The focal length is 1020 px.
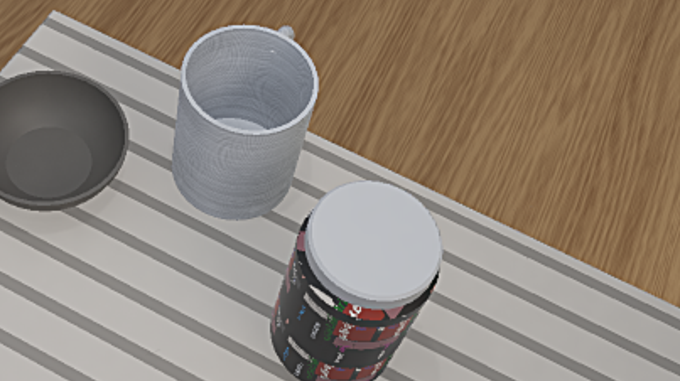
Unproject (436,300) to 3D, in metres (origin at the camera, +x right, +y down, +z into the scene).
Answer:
(0.067, 0.077, 0.729)

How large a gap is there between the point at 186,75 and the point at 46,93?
128mm

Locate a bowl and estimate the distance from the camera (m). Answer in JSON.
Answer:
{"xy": [46, 140], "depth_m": 0.730}

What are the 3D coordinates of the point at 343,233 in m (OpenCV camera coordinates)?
(0.001, 0.024, 0.580)

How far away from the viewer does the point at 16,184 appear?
0.706 m

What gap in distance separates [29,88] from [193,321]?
8.31 inches

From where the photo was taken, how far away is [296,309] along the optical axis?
61.4 cm

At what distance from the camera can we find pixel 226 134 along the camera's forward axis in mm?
642

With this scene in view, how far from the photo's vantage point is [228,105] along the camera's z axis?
75.8 cm

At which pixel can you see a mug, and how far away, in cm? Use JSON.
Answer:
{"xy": [242, 96], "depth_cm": 75.0}

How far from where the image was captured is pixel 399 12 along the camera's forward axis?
1.786m

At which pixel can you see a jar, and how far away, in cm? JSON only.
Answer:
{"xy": [355, 284], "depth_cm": 56.4}

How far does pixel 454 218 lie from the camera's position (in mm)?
769

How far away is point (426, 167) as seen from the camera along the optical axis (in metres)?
1.621

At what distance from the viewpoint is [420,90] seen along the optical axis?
1.703 metres
